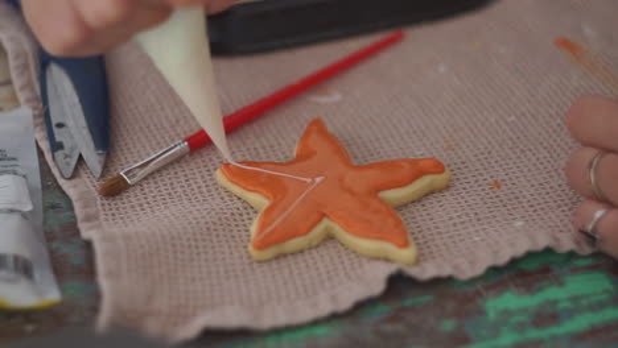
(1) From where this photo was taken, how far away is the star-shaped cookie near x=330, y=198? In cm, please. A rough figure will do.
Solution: 41 centimetres.
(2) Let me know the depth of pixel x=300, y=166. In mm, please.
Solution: 426 millimetres.
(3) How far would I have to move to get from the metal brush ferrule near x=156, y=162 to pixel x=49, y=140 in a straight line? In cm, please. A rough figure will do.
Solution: 5 centimetres.
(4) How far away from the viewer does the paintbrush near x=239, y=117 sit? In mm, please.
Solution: 477 millimetres.
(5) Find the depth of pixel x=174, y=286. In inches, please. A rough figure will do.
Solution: 15 inches.
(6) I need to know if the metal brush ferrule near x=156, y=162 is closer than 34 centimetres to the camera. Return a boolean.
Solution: False
